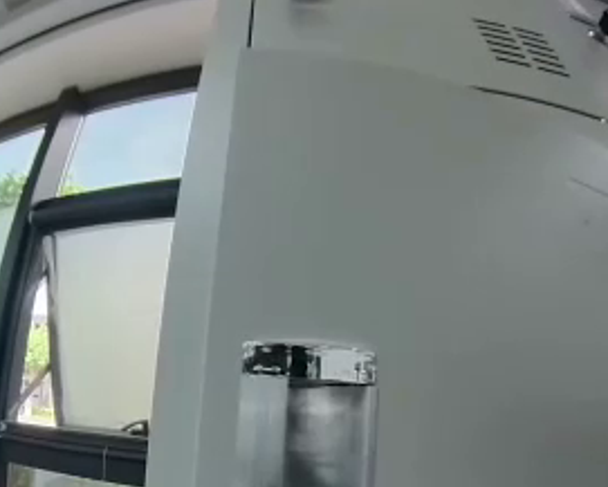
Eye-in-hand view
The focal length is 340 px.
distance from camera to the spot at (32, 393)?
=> 87.0 centimeters
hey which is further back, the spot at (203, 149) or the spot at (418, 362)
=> The spot at (203, 149)
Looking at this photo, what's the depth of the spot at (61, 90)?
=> 136.9 centimeters
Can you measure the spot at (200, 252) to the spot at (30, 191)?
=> 133.7 centimeters
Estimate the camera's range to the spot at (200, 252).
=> 15.8 centimeters
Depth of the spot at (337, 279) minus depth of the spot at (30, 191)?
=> -93.1 centimeters
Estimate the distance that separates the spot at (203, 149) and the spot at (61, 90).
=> 171.5 centimeters
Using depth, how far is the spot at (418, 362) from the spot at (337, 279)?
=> 4.4 centimeters
